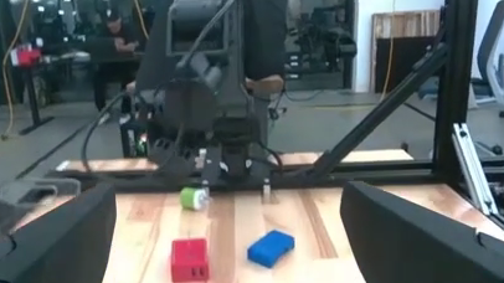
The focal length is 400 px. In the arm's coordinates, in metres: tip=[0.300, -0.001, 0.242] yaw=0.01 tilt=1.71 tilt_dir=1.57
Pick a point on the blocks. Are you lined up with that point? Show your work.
Blocks: at (189, 258)
Where the gripper would land if it went straight down: below the picture
Error right in the picture ≈ -0.035 m
Error up in the picture ≈ 0.345 m
Picture right, in the arm's axes = (cos(yaw), sin(yaw)) = (cos(0.01), sin(0.01)) = (1.000, 0.010)
Picture up, in the arm's axes = (-sin(yaw), cos(yaw)) = (-0.010, 1.000)
Move = error right · picture right + error up · picture up = -0.035 · (1.000, 0.010) + 0.345 · (-0.010, 1.000) = (-0.038, 0.345) m
Target = tip + move = (0.300, -0.001) + (-0.038, 0.345) = (0.262, 0.344) m
Distance to move = √((-0.038)² + 0.345²) = 0.347 m
Lined up (within 0.02 m)? 0.347 ≥ 0.02, so no
